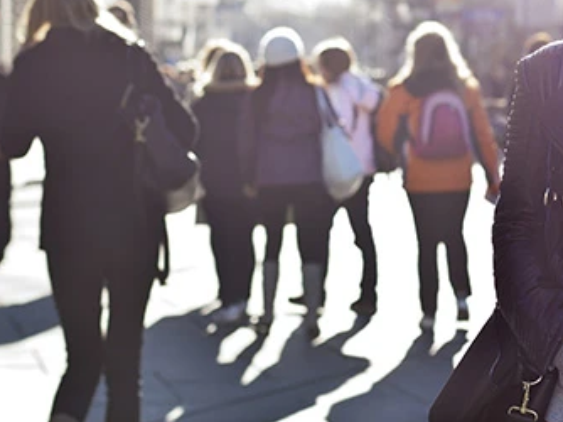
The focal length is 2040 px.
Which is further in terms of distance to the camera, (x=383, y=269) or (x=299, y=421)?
(x=383, y=269)

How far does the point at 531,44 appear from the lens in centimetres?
1622

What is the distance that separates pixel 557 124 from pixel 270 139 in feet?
28.3

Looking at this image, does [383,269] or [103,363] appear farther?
[383,269]

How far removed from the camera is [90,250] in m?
6.24

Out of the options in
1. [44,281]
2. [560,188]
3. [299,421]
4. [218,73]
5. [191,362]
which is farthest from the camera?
[44,281]

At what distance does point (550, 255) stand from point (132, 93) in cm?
331

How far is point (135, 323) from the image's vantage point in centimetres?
635

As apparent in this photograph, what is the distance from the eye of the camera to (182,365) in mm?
10081

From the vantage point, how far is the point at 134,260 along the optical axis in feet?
20.7

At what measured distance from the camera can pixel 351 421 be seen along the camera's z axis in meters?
8.35

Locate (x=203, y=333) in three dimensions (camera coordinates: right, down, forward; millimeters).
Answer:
(-439, 685, 11447)

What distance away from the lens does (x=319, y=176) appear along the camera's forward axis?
38.6 ft

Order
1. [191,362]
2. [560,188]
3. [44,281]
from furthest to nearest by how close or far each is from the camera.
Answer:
[44,281] > [191,362] > [560,188]

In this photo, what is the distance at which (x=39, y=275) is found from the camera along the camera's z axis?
1482 centimetres

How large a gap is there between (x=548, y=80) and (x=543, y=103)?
4 cm

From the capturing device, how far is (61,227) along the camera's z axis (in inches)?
246

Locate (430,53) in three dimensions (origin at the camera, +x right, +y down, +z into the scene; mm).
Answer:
(879, -928, 11963)

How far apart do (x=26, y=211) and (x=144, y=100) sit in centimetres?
1669

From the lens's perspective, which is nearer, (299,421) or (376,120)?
(299,421)

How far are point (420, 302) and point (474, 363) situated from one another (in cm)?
891

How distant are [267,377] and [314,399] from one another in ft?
2.50

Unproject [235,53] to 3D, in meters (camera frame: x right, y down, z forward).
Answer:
(-0.28, -0.96, 12.39)
